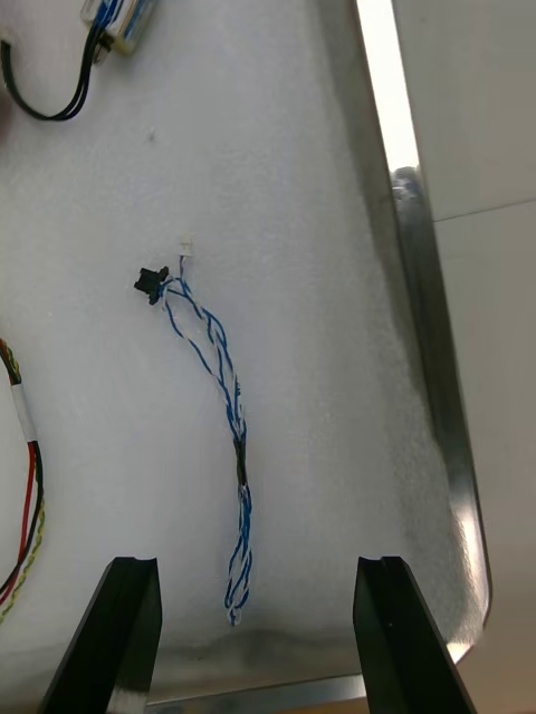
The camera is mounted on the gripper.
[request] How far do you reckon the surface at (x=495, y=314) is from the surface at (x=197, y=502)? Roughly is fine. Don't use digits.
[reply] fourteen centimetres
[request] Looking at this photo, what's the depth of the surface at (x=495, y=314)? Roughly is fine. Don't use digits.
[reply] eighteen centimetres
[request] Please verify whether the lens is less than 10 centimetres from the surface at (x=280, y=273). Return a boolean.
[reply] false
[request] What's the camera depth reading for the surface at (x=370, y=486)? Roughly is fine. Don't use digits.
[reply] eighteen centimetres
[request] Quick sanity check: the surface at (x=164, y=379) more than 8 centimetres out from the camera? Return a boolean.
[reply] true
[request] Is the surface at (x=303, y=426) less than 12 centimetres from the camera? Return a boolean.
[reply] false
